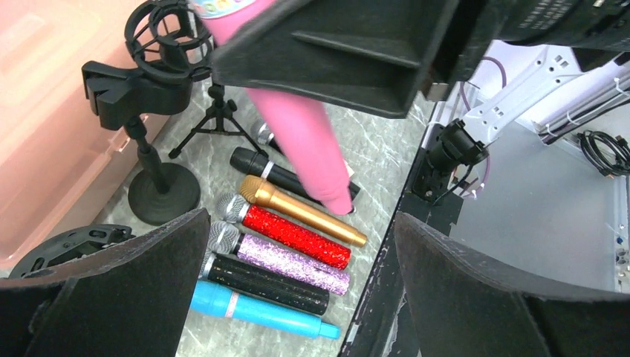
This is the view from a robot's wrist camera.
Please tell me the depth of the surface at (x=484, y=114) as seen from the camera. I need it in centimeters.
approximately 53 centimeters
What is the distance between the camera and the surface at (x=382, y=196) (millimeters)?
approximately 633 millimeters
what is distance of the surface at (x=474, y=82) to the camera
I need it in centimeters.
approximately 83 centimeters
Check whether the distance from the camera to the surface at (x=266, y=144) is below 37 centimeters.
no
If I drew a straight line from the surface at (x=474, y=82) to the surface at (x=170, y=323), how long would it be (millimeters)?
approximately 915 millimeters
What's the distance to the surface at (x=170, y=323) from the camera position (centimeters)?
approximately 11 centimeters
